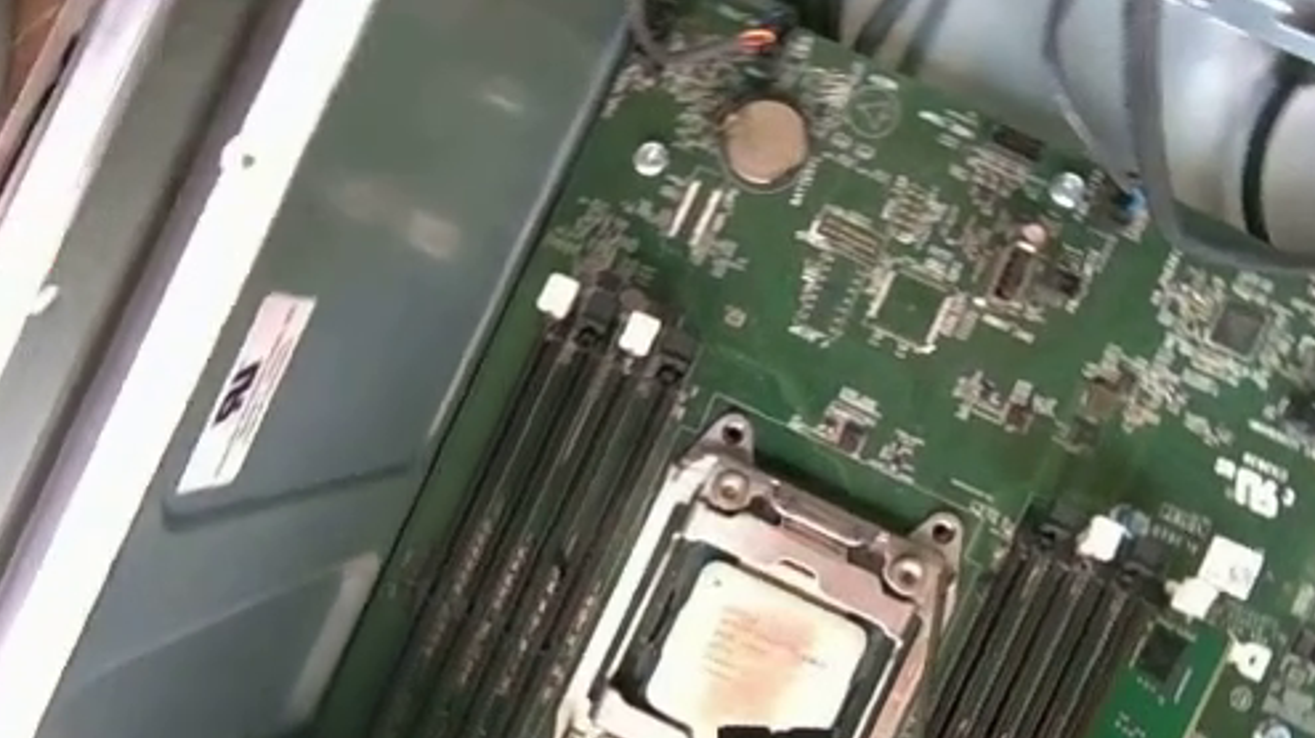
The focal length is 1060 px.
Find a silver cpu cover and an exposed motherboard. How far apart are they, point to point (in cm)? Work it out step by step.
Silver cpu cover: at (761, 609), depth ≈ 24.6 cm
Exposed motherboard: at (862, 436), depth ≈ 25.4 cm
Gap in the image plane ≈ 4.7 cm
Depth gap = 25.4 - 24.6 = 0.8 cm
Straight-line distance = √(gap in the image plane² + depth gap²) = √(4.7² + 0.8²) = 4.8 cm
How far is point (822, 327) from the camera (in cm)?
25.5
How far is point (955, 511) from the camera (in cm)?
25.4
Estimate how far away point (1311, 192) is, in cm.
26.5
